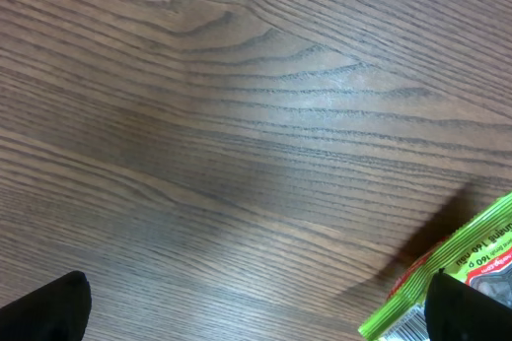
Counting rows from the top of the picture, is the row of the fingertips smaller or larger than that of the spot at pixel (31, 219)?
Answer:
Larger.
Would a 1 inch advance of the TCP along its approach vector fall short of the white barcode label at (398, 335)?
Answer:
Yes.
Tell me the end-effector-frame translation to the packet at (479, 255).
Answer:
Right 144 millimeters, then down 61 millimeters, then forward 89 millimeters.
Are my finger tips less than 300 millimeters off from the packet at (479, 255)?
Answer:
Yes.
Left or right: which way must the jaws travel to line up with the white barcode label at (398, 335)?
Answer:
right
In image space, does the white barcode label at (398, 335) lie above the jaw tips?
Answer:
No.
